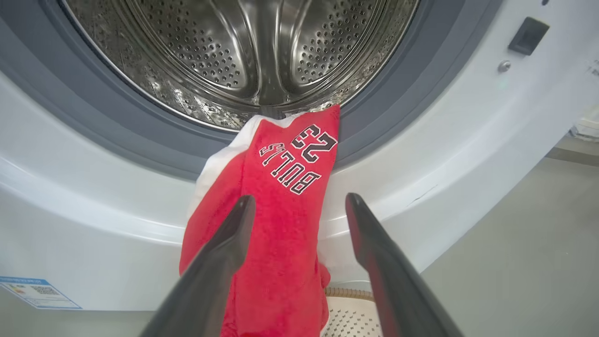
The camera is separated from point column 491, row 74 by 17 cm.
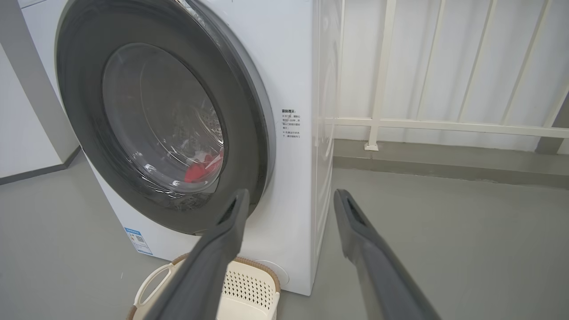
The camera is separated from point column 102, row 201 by 101 cm.
